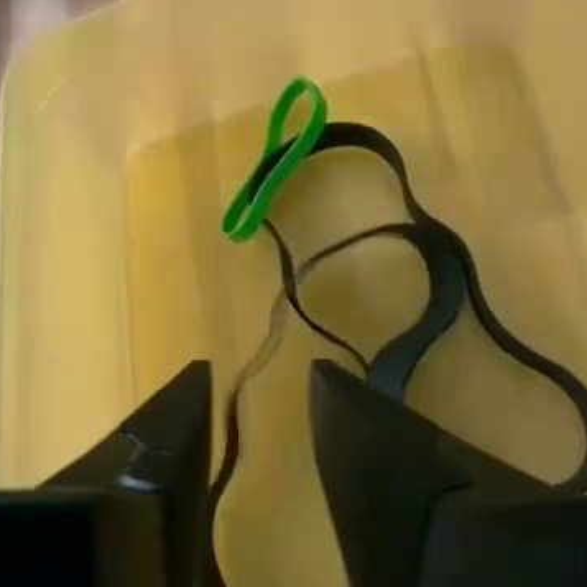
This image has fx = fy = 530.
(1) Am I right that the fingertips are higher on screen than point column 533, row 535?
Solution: Yes.
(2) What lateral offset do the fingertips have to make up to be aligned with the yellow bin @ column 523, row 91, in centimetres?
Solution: Maybe 9.4 cm to the right.
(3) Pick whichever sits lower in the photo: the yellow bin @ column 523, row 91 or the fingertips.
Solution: In the photo, the fingertips appear lower than the yellow bin @ column 523, row 91.
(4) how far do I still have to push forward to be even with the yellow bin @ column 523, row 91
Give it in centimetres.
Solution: Around 10.0 cm to go.
